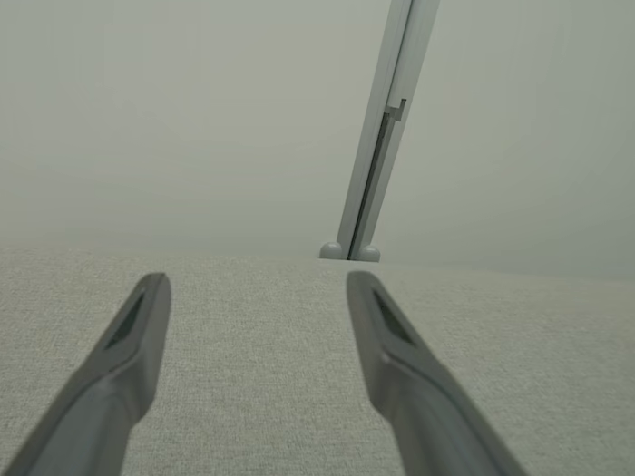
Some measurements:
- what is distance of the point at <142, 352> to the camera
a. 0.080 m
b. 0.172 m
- a. 0.080 m
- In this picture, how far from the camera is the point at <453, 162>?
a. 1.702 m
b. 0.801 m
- b. 0.801 m
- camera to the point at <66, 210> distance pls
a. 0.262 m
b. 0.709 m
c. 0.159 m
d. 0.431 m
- b. 0.709 m
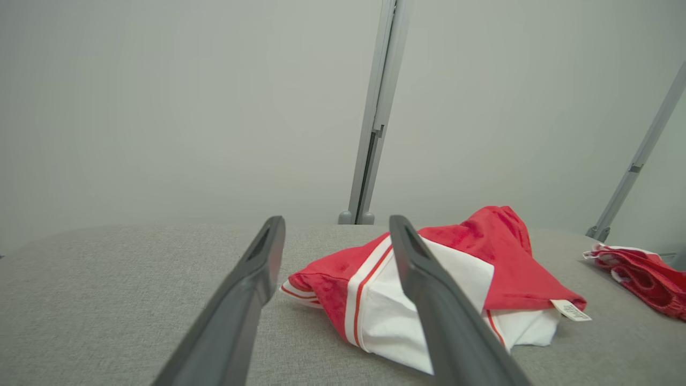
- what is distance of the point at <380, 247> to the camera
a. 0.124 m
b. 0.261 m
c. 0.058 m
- b. 0.261 m
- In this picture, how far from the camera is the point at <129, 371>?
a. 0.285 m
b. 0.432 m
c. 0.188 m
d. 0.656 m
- c. 0.188 m
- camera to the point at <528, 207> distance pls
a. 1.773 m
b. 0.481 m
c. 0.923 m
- c. 0.923 m
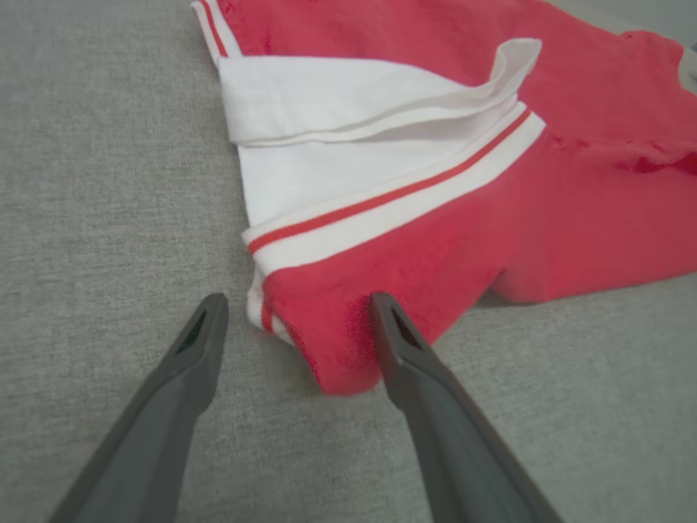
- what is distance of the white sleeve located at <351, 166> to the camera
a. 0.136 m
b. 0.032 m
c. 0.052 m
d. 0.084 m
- a. 0.136 m
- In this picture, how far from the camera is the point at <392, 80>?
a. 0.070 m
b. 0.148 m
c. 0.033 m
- b. 0.148 m
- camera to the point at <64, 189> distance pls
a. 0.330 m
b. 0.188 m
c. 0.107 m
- c. 0.107 m
